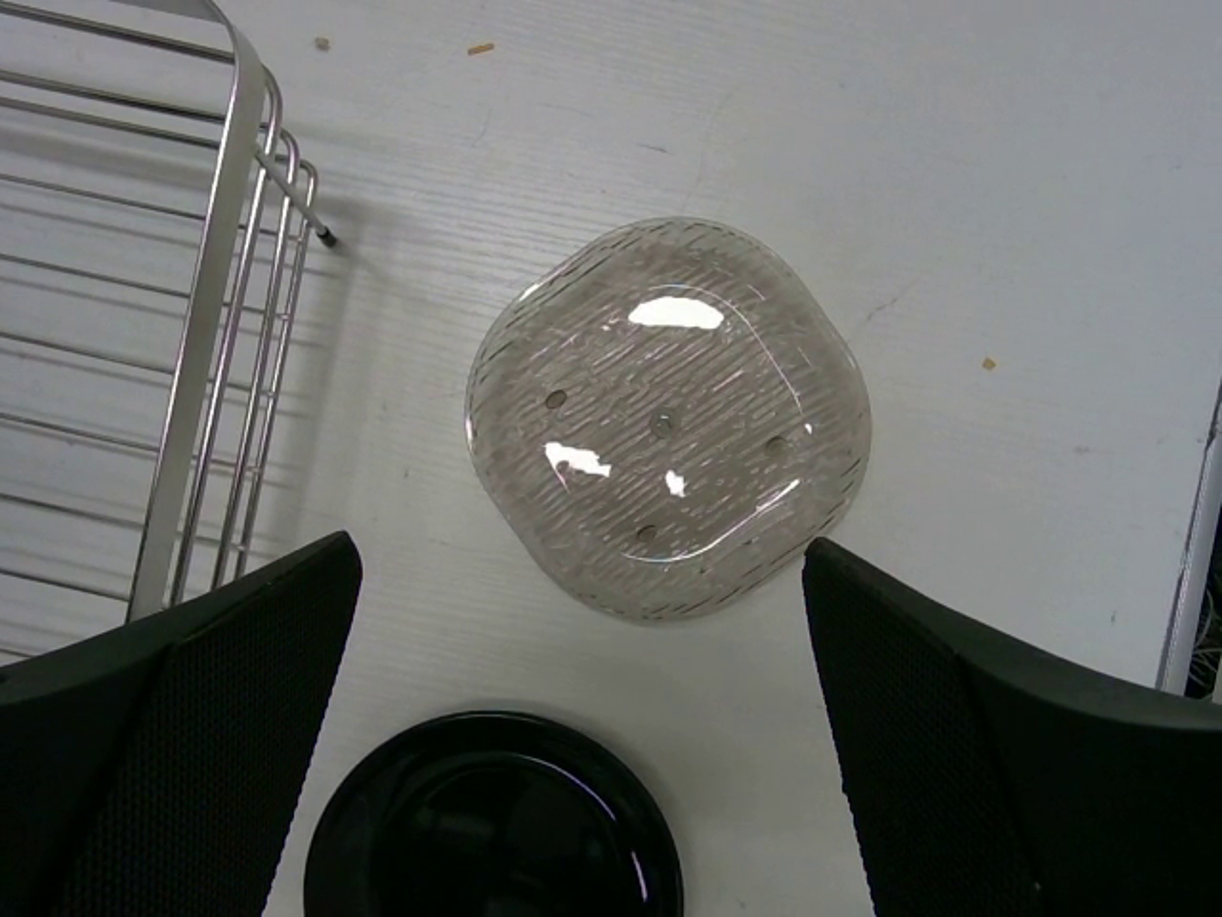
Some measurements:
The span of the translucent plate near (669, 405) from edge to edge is 6 in.
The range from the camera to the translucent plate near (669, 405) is 12 in.
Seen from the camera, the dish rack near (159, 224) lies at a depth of 12 in.
